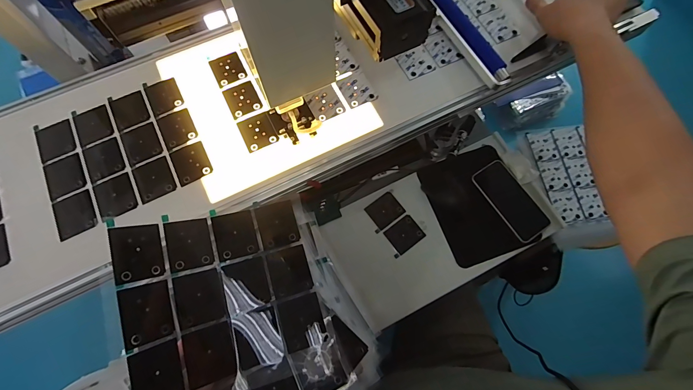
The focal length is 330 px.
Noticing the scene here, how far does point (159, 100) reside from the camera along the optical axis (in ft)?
1.825

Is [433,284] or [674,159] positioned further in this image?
[433,284]

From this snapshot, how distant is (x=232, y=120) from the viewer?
1.777ft

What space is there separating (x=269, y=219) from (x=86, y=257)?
0.287m

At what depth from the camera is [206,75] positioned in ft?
1.867

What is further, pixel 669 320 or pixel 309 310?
pixel 309 310

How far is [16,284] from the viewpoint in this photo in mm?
467

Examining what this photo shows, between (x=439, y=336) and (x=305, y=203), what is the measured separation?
0.375 meters

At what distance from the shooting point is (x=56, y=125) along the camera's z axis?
53.9 cm

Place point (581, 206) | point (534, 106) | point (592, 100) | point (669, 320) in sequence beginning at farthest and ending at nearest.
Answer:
point (534, 106), point (581, 206), point (592, 100), point (669, 320)

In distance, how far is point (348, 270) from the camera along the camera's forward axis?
0.555 meters

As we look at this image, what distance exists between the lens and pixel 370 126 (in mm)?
535

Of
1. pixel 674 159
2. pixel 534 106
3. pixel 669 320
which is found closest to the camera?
pixel 669 320

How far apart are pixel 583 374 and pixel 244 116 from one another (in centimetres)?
109.8

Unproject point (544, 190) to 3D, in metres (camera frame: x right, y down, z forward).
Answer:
(0.420, -0.009, 0.692)

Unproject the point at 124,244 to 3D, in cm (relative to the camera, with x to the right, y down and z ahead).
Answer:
(-25.6, 5.7, 37.5)

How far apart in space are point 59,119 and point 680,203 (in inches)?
33.63

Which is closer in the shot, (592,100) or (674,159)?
(674,159)

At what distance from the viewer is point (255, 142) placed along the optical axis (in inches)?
20.63

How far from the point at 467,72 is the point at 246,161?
1.336 ft

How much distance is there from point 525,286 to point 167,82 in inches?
41.83

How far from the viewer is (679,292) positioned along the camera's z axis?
26.9 centimetres

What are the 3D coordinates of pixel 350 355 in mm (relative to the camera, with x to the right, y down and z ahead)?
(5, 212, 432)
